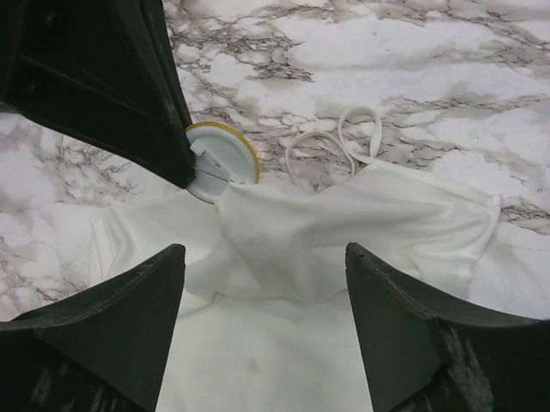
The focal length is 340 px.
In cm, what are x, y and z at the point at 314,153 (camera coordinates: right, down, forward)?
(3.4, -4.9, 30.2)

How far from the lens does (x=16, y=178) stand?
38.8 centimetres

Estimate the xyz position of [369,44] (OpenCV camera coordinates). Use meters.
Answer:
(0.092, -0.165, 0.336)

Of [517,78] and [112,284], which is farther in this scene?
[517,78]

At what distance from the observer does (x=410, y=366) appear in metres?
0.08

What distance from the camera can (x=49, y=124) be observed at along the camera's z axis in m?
0.14

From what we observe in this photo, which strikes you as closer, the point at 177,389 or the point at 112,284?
the point at 112,284

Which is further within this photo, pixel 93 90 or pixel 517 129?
pixel 517 129

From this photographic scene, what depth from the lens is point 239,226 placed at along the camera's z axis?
16.6cm

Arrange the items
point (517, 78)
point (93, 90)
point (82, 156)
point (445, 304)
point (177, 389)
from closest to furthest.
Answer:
point (445, 304) → point (93, 90) → point (177, 389) → point (517, 78) → point (82, 156)

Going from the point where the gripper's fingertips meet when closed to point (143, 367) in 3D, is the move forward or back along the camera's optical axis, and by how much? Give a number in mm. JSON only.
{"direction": "back", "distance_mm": 46}

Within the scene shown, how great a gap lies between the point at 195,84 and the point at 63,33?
26.0cm

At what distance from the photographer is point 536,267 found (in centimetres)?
22.4

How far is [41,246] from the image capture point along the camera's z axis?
0.34m

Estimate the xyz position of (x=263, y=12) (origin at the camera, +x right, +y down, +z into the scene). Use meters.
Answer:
(-0.016, -0.231, 0.395)

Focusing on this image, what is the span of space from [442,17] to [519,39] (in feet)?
0.24

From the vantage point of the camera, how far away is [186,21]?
426 millimetres

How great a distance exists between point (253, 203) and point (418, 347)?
10.4 cm

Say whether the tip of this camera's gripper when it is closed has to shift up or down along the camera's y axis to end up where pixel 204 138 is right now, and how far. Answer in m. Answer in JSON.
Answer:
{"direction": "up", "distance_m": 0.051}

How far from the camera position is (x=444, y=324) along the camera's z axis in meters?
0.06

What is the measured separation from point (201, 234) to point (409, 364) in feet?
0.78

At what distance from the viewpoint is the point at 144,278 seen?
105 millimetres

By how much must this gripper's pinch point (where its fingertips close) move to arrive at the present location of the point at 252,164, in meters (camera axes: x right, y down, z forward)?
(-0.005, -0.040, 0.006)

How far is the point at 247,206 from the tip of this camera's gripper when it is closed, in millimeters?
26

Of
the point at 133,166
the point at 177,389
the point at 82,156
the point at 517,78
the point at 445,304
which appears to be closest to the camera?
the point at 445,304

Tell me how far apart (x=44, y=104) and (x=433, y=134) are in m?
0.27

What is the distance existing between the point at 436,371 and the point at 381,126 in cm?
26.0
